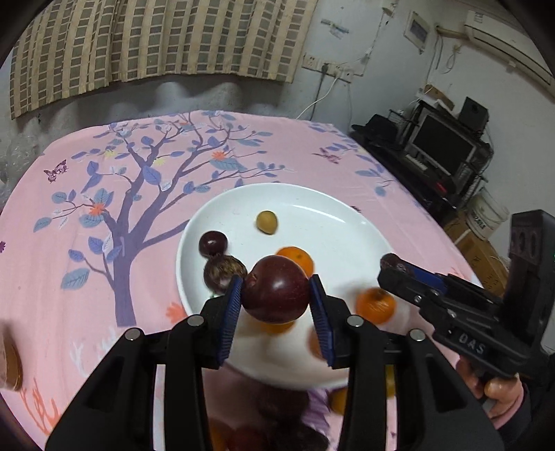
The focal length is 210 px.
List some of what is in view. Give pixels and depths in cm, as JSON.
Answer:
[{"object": "wrinkled passion fruit", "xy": [222, 274], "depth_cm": 18.2}, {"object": "dark red plum", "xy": [278, 295], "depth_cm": 10.3}, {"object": "pink tree-print tablecloth", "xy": [104, 208], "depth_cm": 22.6}, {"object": "small yellow-green fruit", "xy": [266, 223], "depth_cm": 25.2}, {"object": "white plate", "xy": [330, 215], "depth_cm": 30.1}]

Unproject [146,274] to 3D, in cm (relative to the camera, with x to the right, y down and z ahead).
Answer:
(-13.1, 4.7, 18.8)

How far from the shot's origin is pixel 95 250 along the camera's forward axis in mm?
185

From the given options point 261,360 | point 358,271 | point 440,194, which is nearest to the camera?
point 261,360

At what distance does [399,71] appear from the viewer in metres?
0.947

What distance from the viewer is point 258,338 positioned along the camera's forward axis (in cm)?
16.9

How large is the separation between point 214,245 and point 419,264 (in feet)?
1.016

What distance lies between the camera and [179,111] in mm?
806

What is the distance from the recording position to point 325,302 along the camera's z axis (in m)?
0.091

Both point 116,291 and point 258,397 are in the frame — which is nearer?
point 258,397

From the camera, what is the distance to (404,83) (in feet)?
3.320

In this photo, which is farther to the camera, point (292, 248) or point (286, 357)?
point (292, 248)

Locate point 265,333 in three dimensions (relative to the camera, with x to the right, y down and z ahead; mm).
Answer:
(-8, 94, 174)

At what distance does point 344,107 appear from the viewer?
108.9cm

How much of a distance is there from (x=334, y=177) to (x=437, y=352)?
0.399m

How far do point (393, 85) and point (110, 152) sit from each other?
5.051ft

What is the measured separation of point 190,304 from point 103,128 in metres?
0.535

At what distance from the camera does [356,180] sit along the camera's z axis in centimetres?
42.0
